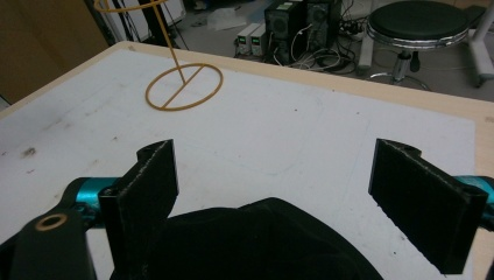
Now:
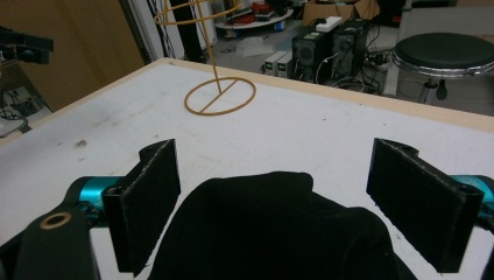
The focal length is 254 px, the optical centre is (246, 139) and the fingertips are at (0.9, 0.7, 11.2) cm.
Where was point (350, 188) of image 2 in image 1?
[322, 189]
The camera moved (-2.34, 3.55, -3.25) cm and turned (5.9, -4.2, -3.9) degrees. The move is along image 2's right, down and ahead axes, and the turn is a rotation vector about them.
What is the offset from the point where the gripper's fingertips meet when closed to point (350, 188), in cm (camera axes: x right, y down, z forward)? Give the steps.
Same point in image 1: (322, 189)
Lens distortion: small
With the camera's turn undone = (322, 189) rotated by (-5.9, 4.2, 3.9) degrees = (340, 225)
Shift in y = 225 - 188 = 37 px
Pixels from centre = 225 - 139 = 86 px
Depth = (focal length * move down - pixels from centre * move ahead) / shift = (254 * 3.55 - 86 * (-3.25)) / 37 = (901.7 - (-279.5)) / 37 = 1181.2 / 37 = 31.9 cm
Right of the camera = (x - centre x) * depth / focal length = (350 - 246) * 31.9 / 254 = 13.1 cm
Down from the camera = (y - centre y) * depth / focal length = (188 - 139) * 31.9 / 254 = 6.2 cm
Offset = (right, down, depth) - fingertips = (13.1, 6.2, 31.9) - (0.9, 0.7, 11.2) = (12.2, 5.5, 20.7) cm
Would the fingertips close on that exact spot? no
